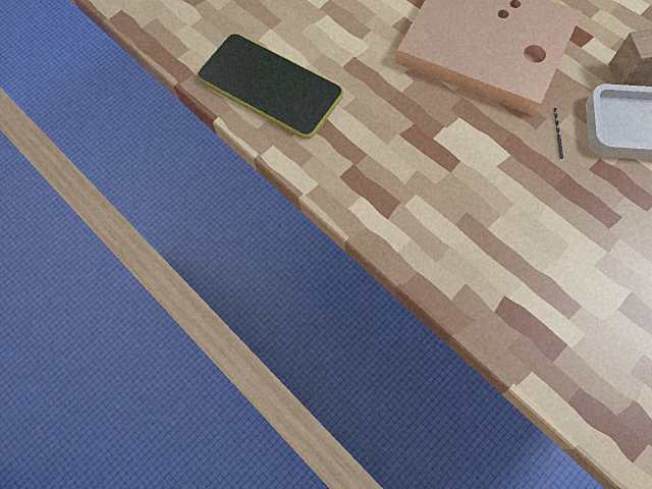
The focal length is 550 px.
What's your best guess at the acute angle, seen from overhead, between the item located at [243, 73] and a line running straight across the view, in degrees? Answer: 33
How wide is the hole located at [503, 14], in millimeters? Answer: 12
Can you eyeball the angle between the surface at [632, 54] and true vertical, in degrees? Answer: 0
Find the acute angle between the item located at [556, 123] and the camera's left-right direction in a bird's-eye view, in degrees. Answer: 88
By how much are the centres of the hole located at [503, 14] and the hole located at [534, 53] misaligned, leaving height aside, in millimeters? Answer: 61
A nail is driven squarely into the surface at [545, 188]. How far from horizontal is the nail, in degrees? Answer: 90
